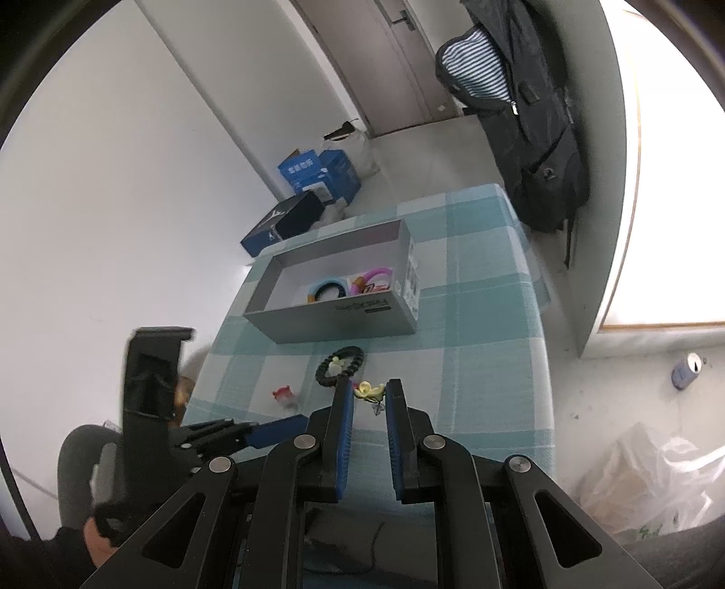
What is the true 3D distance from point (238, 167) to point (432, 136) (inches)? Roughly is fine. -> 55 inches.
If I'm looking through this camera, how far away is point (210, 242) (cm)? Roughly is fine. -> 105 centimetres.
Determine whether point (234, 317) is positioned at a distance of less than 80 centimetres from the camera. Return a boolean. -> True
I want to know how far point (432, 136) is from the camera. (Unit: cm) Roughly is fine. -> 173 centimetres.
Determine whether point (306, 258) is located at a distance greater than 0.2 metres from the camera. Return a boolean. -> True
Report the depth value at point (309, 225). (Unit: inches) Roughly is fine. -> 47 inches.
